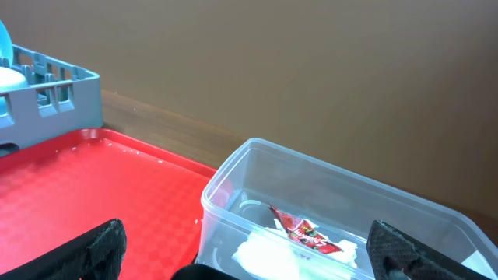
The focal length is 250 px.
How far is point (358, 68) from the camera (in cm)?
52.1
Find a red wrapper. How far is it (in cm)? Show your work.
Pixel: (301, 232)
Opposite edges: (280, 221), (340, 248)
Apparent size = √((340 - 280)² + (248 - 221)²) = 66 px
True size ≈ 8.3 cm
Distance = focal length × true size / apparent size = 250 × 8.3 / 66 = 31.4 cm
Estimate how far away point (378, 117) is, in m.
0.55
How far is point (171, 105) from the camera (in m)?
0.66
